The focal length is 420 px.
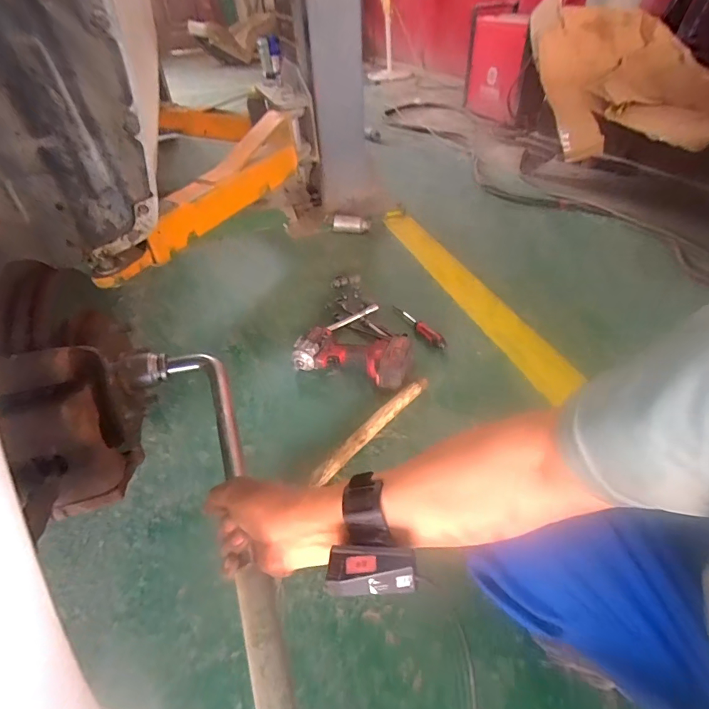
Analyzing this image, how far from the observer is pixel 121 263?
37.40 inches

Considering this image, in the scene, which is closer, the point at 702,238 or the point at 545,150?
the point at 702,238

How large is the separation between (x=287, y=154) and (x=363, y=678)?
4.348 feet

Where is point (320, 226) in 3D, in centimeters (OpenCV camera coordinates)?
(-12.5, -46.8, 153.8)

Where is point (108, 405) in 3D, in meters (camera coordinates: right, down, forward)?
(-0.261, 0.054, 0.447)

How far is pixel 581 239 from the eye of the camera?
1483 millimetres

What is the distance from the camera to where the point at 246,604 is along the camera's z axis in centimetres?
37.7

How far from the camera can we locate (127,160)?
2.296ft

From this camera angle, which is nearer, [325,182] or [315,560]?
[315,560]

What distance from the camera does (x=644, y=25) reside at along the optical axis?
165.2cm

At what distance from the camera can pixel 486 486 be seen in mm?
331

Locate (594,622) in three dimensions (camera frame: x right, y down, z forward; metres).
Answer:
(0.212, 0.236, 0.372)

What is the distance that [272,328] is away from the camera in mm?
1133

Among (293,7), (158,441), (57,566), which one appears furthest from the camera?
(293,7)

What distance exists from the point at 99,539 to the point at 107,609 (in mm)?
123

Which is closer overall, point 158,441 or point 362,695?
point 362,695

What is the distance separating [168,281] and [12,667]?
1.011 meters

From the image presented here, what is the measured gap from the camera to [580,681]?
546 mm

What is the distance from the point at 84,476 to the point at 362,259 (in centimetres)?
110.3

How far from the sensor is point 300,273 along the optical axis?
1268mm

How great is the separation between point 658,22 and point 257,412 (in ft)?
7.083

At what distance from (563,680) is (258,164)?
129.6cm

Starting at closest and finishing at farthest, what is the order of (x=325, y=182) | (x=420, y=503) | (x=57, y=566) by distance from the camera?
(x=420, y=503)
(x=57, y=566)
(x=325, y=182)
